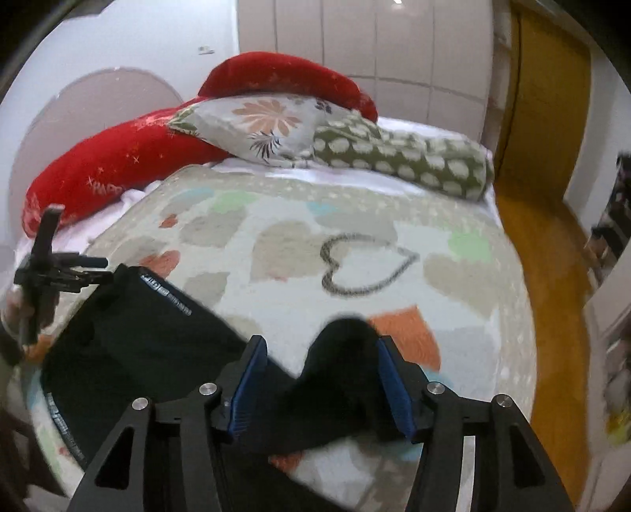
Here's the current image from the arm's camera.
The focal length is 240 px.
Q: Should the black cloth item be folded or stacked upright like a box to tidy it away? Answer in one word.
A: Folded
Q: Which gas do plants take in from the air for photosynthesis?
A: Carbon dioxide
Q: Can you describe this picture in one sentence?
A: Black gripper jaws reach over a black garment lying on a bed with a patterned cover and several colourful pillows, while another gripper is visible at the left.
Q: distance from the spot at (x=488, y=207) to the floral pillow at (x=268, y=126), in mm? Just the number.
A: 571
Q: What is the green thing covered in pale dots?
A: A pillow
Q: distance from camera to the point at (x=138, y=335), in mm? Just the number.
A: 238
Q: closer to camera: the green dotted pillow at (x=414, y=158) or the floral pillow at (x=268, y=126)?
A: green dotted pillow
